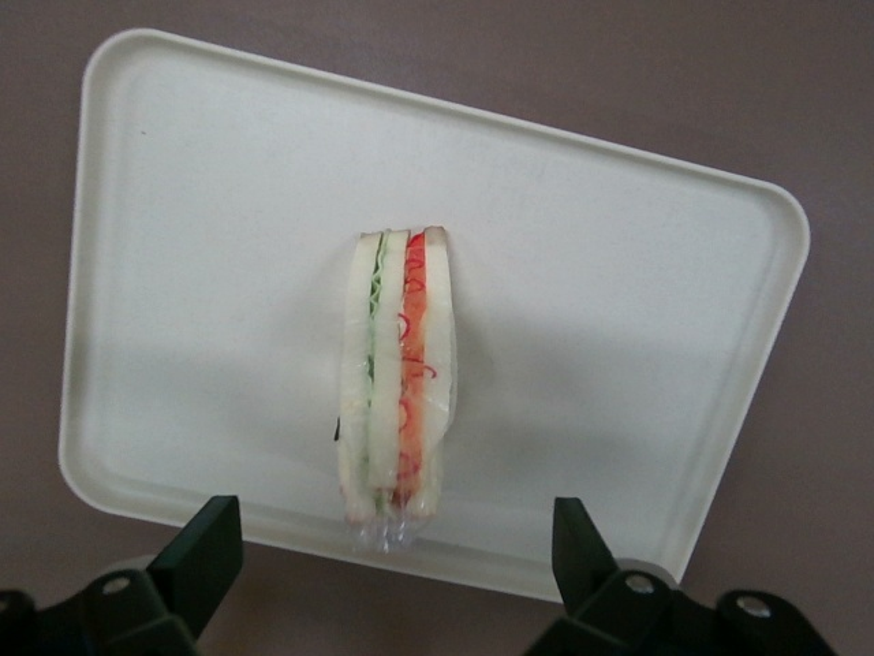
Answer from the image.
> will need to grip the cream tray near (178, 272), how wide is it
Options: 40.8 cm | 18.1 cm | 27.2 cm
27.2 cm
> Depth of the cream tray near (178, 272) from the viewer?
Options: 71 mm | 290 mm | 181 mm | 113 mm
290 mm
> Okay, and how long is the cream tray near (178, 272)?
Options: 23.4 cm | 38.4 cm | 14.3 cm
38.4 cm
